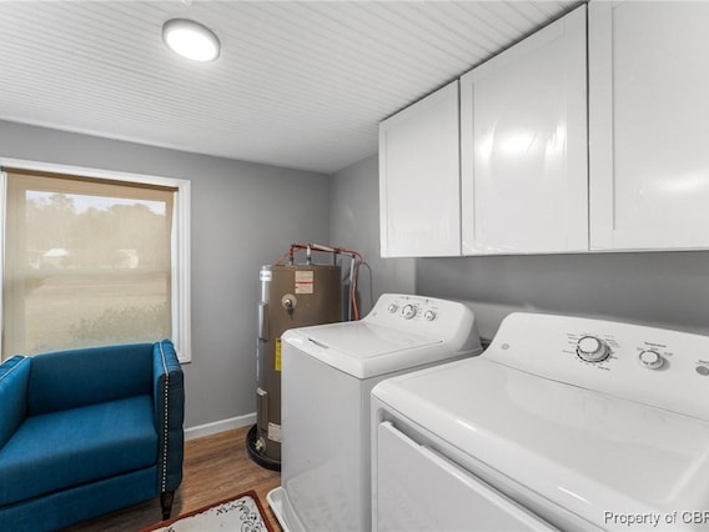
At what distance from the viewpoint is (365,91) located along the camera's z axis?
1.59m

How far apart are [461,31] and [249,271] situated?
2.13 metres

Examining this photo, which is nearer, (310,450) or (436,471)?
(436,471)

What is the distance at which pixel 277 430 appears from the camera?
2.12 metres

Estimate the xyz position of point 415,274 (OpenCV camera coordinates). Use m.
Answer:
(0.40, 0.05, 2.21)

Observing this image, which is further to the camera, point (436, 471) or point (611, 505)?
point (436, 471)

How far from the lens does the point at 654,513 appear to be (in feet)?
1.73

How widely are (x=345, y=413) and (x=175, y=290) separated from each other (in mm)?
1835

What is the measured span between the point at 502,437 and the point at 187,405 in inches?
94.4

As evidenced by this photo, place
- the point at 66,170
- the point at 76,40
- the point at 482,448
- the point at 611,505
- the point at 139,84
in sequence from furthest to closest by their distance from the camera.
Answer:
the point at 66,170 → the point at 139,84 → the point at 76,40 → the point at 482,448 → the point at 611,505

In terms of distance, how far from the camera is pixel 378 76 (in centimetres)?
146

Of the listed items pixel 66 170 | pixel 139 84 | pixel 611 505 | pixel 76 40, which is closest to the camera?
pixel 611 505

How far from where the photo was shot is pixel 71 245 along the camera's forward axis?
2.04 meters

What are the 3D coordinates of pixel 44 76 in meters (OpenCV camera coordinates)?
(-1.40, -0.85, 1.39)

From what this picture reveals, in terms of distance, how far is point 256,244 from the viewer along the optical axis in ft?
8.83

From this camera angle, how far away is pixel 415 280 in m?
2.21

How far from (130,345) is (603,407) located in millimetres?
2366

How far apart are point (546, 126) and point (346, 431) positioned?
1269mm

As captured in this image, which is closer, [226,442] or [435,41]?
[435,41]

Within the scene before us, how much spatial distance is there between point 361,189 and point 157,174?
153 cm

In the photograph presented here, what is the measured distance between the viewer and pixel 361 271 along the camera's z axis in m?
2.64

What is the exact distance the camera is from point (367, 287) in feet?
8.53

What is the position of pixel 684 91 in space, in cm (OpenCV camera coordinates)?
(83, -44, 87)
